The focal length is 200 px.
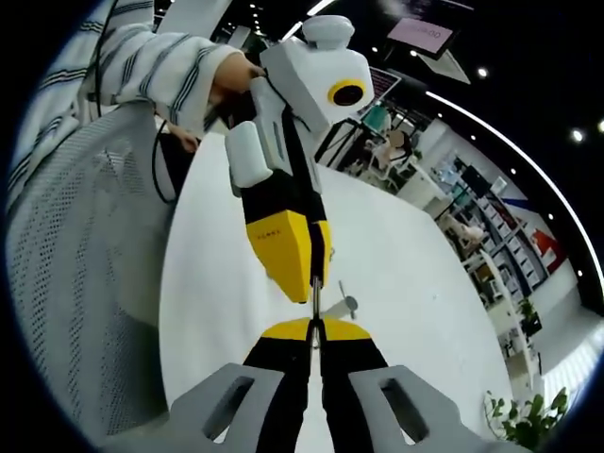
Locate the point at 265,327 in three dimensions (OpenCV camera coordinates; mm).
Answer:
(-53, 112, 208)

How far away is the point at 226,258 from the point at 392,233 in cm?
46.9

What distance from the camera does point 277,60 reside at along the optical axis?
88 millimetres

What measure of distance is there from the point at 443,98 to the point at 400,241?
511.4 centimetres

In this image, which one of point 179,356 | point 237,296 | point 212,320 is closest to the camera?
point 179,356

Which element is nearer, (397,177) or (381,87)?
(381,87)

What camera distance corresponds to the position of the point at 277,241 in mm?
93

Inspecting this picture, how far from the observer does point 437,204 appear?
133.50 inches

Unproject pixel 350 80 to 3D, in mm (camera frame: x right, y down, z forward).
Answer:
(25, -97, 101)

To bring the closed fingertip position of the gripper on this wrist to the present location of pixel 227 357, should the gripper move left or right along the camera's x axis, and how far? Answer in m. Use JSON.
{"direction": "left", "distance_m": 0.090}

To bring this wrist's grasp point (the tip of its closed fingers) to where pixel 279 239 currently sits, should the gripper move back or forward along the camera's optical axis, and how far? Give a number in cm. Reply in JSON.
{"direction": "back", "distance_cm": 3.3}

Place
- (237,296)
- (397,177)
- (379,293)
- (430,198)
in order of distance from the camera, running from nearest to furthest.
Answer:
(237,296) < (379,293) < (430,198) < (397,177)

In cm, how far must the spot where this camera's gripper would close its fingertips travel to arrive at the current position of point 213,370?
12.7

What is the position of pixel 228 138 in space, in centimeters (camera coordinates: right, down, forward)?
(-4.2, -4.7, 8.7)

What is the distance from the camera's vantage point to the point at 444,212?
3.644 meters

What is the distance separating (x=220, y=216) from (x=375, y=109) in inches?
75.44

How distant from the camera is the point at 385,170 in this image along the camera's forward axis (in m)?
2.346

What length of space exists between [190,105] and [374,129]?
195.5 centimetres

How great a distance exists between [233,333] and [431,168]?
5.751 meters

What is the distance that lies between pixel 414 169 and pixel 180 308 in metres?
3.979

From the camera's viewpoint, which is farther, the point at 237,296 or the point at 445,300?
the point at 445,300

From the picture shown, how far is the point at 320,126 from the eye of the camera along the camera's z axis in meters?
0.149

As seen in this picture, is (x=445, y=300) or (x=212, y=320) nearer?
(x=212, y=320)

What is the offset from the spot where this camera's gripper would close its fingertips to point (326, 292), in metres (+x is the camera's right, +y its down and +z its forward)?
(0.018, 0.030, 0.166)

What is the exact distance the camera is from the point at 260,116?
0.293 feet

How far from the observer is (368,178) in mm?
3133

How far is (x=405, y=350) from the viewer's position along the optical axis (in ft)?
0.923
